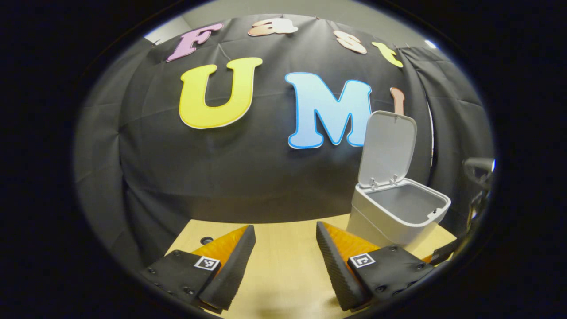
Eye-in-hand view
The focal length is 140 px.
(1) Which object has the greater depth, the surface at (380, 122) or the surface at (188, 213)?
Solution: surface at (188, 213)
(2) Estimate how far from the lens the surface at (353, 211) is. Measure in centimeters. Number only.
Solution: 28.3
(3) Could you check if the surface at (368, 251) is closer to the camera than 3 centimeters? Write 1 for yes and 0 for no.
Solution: 0
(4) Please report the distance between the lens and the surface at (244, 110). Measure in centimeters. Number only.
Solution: 41.0
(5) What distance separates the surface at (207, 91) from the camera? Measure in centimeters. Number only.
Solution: 39.3
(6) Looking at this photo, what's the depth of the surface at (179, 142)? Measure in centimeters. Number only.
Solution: 42.7
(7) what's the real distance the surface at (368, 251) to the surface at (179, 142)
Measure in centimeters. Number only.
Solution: 60.6
